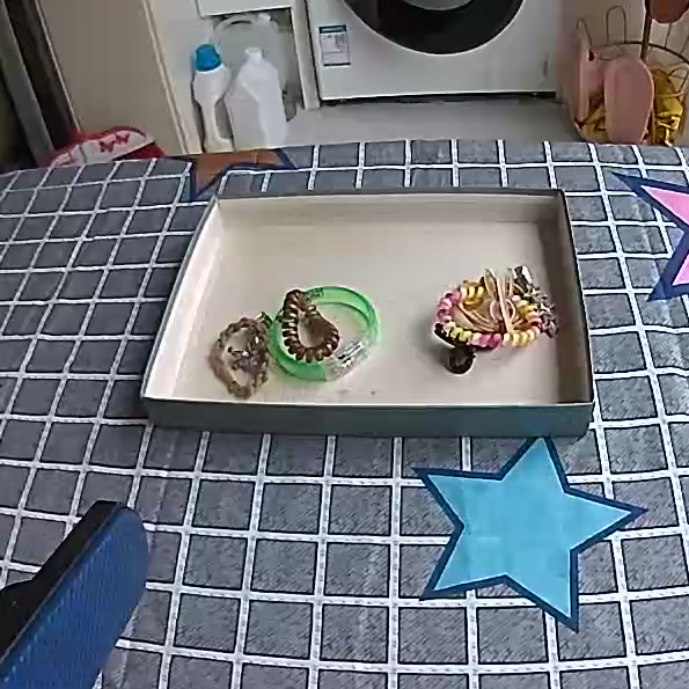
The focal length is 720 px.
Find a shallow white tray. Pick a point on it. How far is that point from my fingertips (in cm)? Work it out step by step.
Where the fingertips would meet: at (450, 501), depth ≈ 12.9 cm
Shallow white tray: at (402, 249), depth ≈ 56.3 cm
Forward = object depth - fingertip depth = 56.3 - 12.9 = 43.4 cm
Right of the fingertips ≈ -3.4 cm
Down from the fingertips ≈ -8.1 cm
Total distance = sqrt(forward^2 + right^2 + down^2) = sqrt(43.4^2 + (-3.4)^2 + (-8.1)^2) = 44.3 cm
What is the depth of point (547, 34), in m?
1.57
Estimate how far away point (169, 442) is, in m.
0.45
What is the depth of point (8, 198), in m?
0.64
